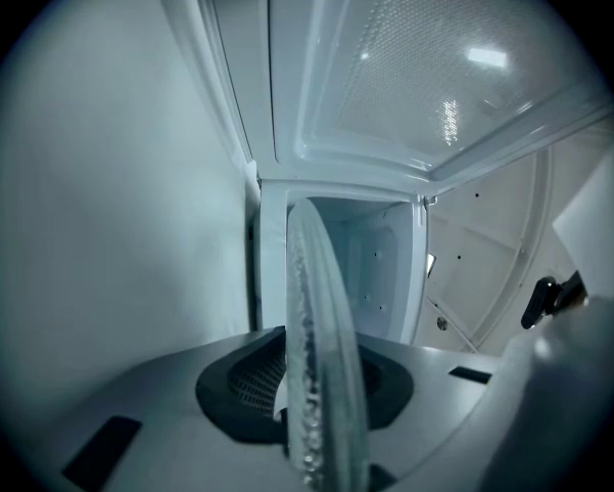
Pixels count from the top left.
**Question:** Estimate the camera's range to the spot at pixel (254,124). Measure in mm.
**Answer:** I'd say 85 millimeters.

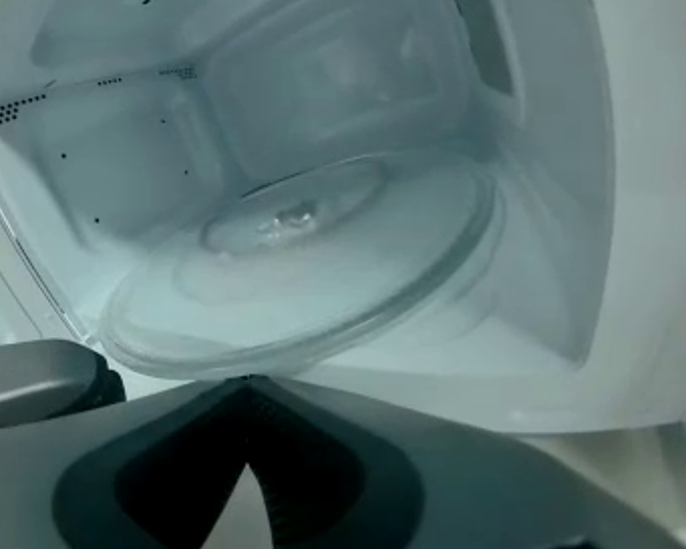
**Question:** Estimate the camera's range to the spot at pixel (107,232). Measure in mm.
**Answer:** I'd say 205 millimeters.

